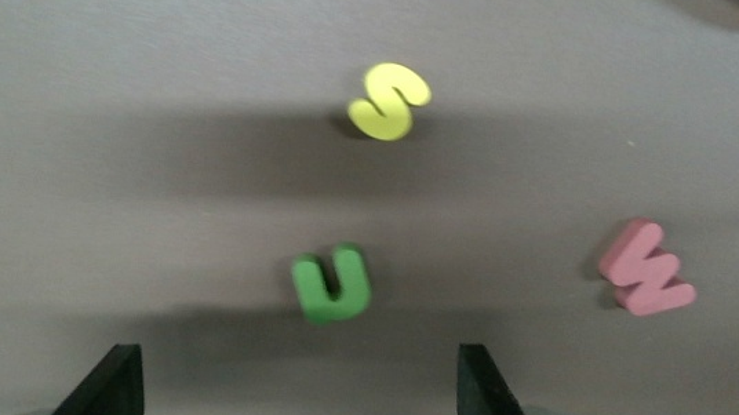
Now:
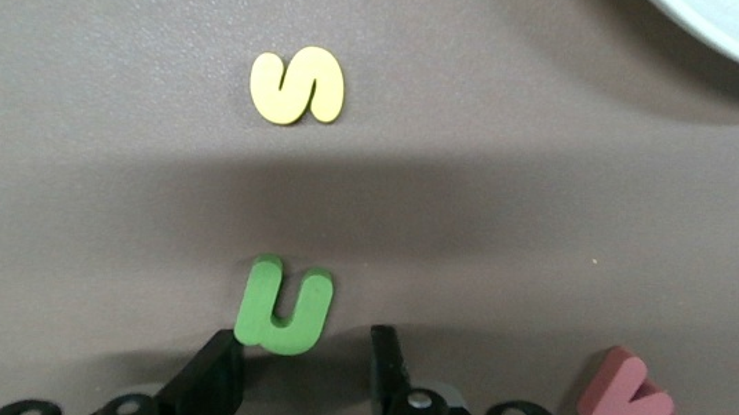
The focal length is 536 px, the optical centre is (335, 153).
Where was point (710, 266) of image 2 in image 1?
[726, 155]
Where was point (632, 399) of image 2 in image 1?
[646, 257]
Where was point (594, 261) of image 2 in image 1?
[631, 142]
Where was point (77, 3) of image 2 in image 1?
out of view
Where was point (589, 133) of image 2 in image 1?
[642, 29]
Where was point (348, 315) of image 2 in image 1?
[420, 168]
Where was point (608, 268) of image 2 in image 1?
[642, 149]
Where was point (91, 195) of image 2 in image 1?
[212, 45]
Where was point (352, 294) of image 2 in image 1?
[426, 151]
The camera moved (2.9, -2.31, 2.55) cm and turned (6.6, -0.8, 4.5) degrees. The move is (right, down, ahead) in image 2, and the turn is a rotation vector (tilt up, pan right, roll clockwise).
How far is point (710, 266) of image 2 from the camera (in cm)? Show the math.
Match in image 1: (726, 155)
Lens distortion: small
With the camera's turn undone = (726, 155) rotated by (-6.6, 0.8, -4.5) degrees = (740, 186)
Parallax in y = 186 - 266 = -80 px
Pixels from centre = 186 - 153 = 33 px
Depth = (focal length * move down - pixels from centre * move ahead) / parallax = (536 * (-2.31) - 33 * 2.55) / (-80) = (-1238.16 - 84.15) / (-80) = -1322.31 / (-80) = 16.5 cm
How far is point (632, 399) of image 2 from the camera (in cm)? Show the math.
Match in image 1: (646, 257)
Lens distortion: small
With the camera's turn undone = (646, 257) rotated by (-6.6, 0.8, -4.5) degrees = (675, 298)
Parallax in y = 298 - 399 = -101 px
Pixels from centre = 298 - 153 = 145 px
Depth = (focal length * move down - pixels from centre * move ahead) / parallax = (536 * (-2.31) - 145 * 2.55) / (-101) = (-1238.16 - 369.75) / (-101) = -1607.91 / (-101) = 15.9 cm
